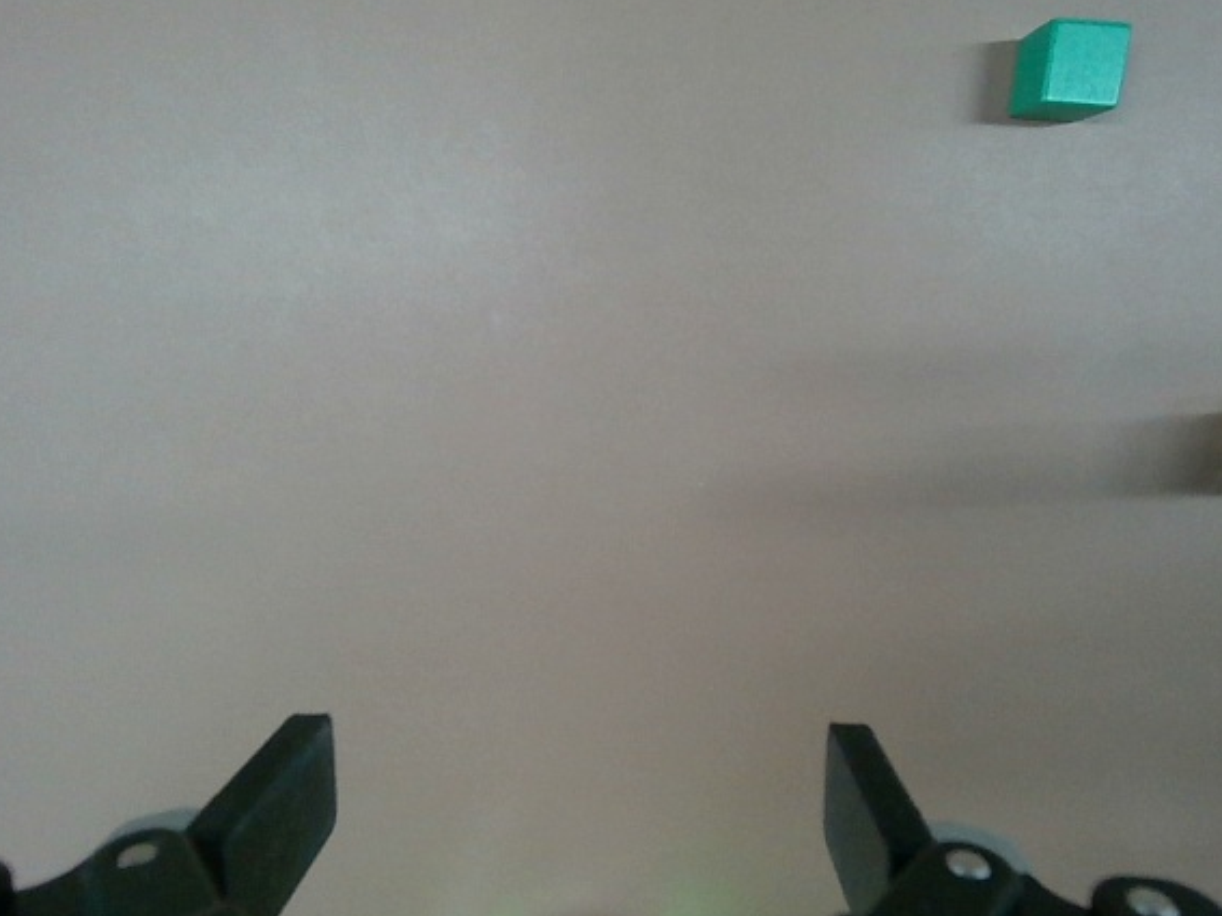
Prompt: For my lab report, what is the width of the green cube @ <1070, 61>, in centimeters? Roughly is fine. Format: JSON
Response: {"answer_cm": 7}

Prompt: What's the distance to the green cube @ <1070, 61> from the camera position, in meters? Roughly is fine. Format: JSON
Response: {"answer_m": 0.51}

